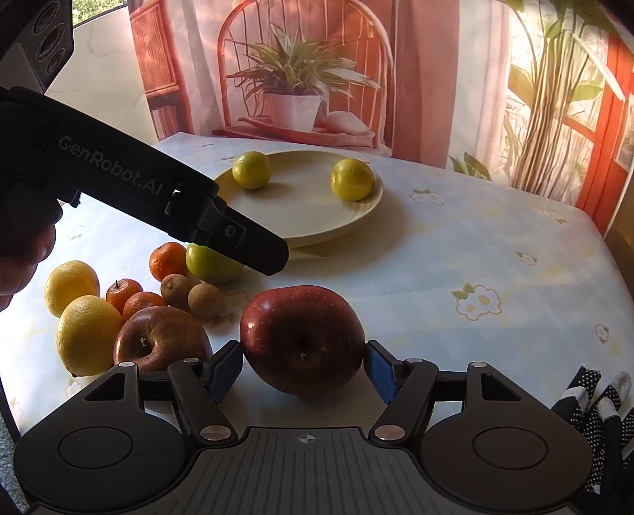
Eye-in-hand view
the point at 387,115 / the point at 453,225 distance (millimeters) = 316
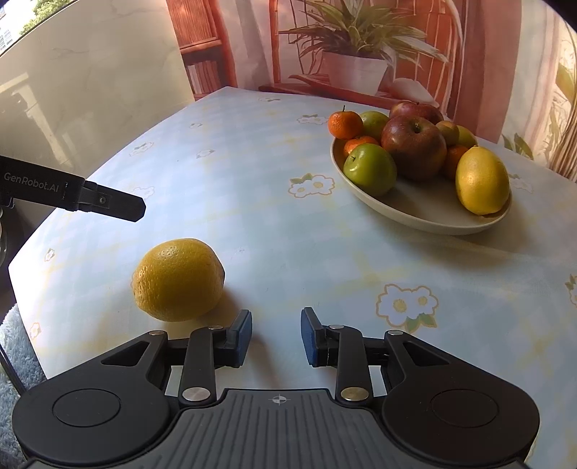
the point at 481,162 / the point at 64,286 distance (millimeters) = 423
